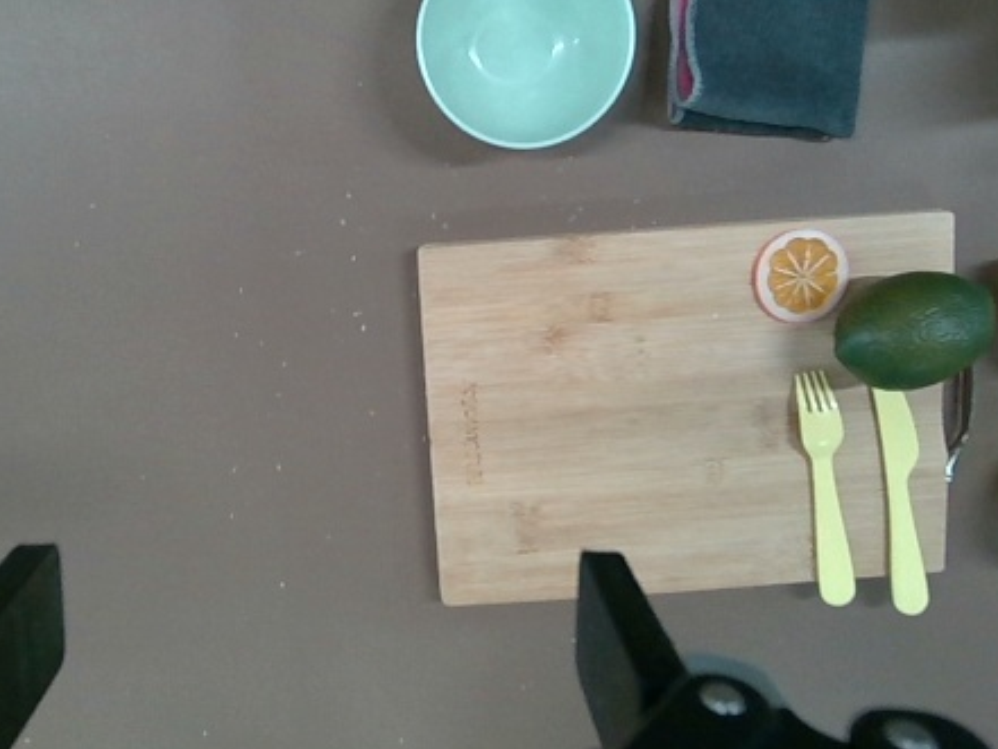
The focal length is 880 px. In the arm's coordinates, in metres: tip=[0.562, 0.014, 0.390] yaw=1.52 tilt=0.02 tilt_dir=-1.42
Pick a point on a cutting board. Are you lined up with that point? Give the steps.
Cutting board: pixel (609, 372)
Spot straight below the gripper: (377, 273)
Gap right in the picture ≈ 0.144 m
Gap up in the picture ≈ -0.062 m
Picture right, in the arm's axes = (cos(yaw), sin(yaw)) = (cos(1.52), sin(1.52)) = (0.051, 0.999)
Picture up, in the arm's axes = (-sin(yaw), cos(yaw)) = (-0.999, 0.051)
Move = gap right × picture right + gap up × picture up = 0.144 × (0.051, 0.999) + (-0.062) × (-0.999, 0.051) = (0.069, 0.141) m
Goal = tip + move = (0.562, 0.014) + (0.069, 0.141) = (0.631, 0.155) m
Distance to move = √(0.069² + 0.141²) = 0.157 m
Lined up (within 0.02 m)? 0.157 ≥ 0.02, so no
